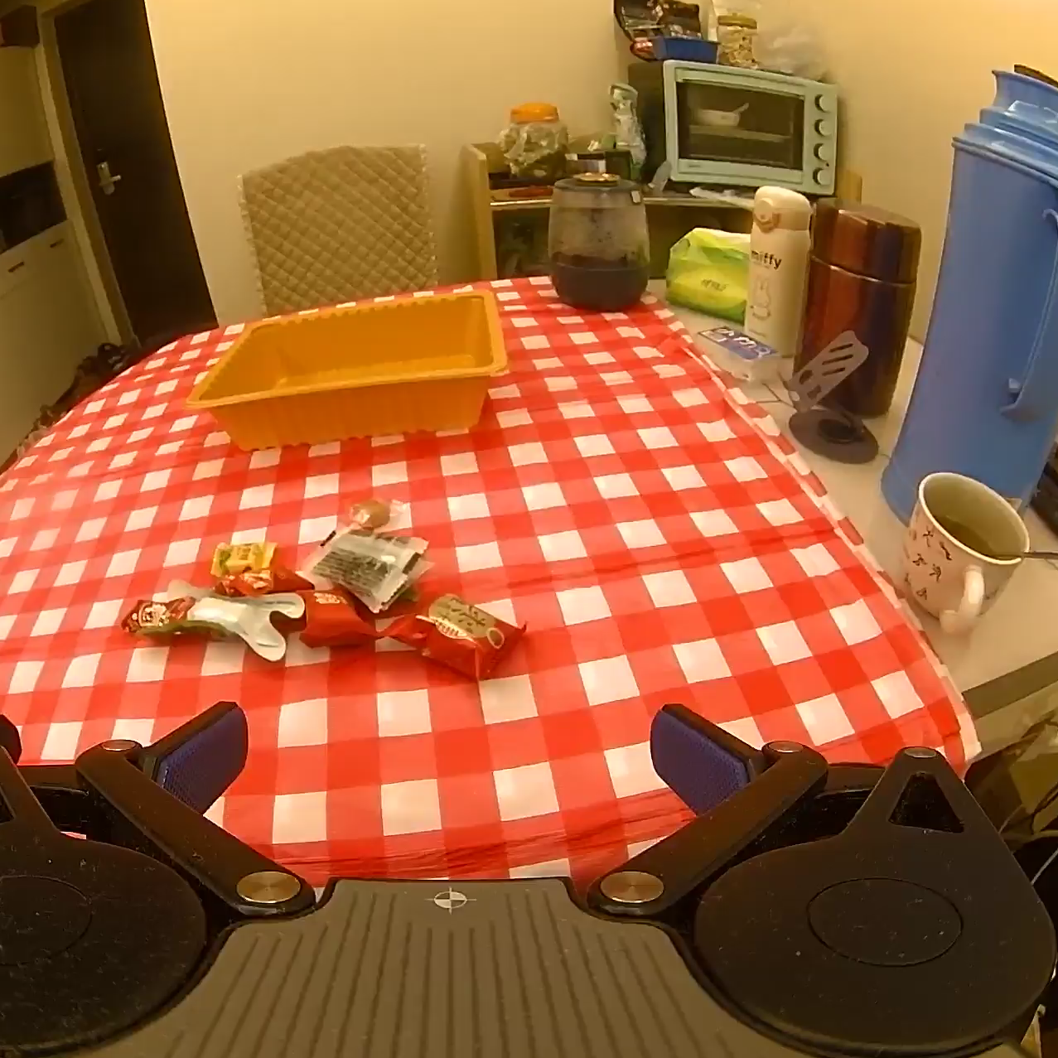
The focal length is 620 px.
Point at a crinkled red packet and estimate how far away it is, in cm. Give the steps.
Position in the image: (452, 631)
Endpoints: (413, 614), (504, 656)
Apparent size = √((504 - 413)² + (656 - 614)²) = 100 px
Physical size ≈ 5.3 cm
Distance = focal length × physical size / apparent size = 620 × 5.3 / 100 = 32.9 cm
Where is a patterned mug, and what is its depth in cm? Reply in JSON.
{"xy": [982, 534], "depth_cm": 30.3}
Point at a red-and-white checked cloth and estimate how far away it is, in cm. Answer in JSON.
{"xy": [623, 508], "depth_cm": 42.2}
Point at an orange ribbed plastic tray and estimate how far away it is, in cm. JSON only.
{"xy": [356, 359], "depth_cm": 63.5}
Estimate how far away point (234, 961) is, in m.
0.04
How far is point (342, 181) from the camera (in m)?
1.17
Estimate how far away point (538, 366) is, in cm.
59.4
